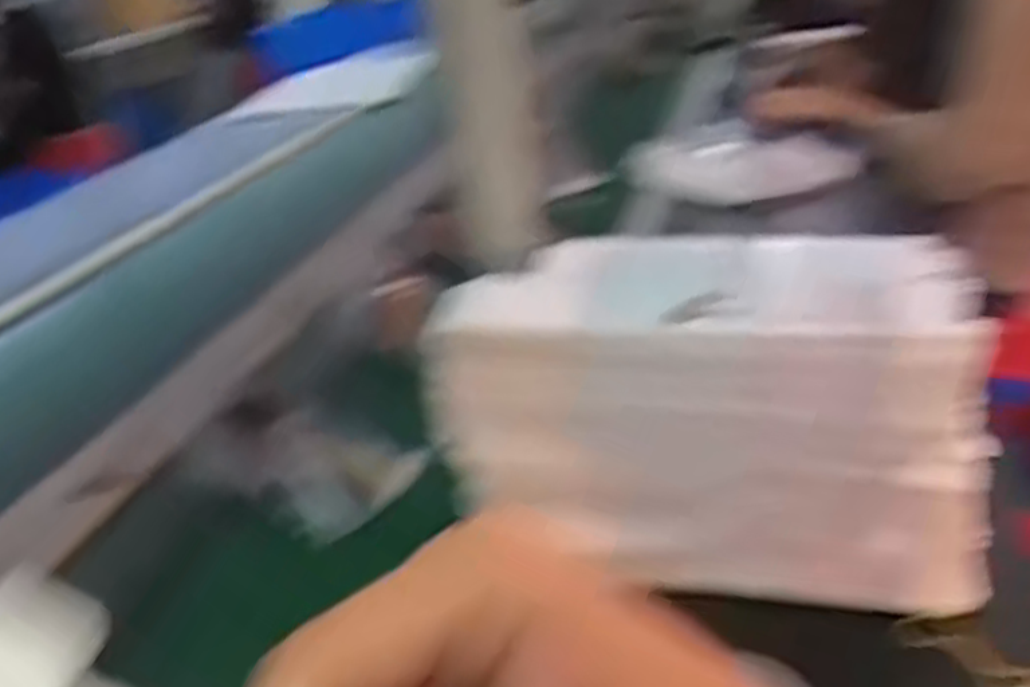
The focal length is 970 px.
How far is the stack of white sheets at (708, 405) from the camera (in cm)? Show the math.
Endpoints: (429, 419), (987, 419)
True size ≈ 31.8 cm
Size in pixels = 987 - 429 = 558 px
Distance = focal length × true size / size in pixels = 970 × 31.8 / 558 = 55.3 cm
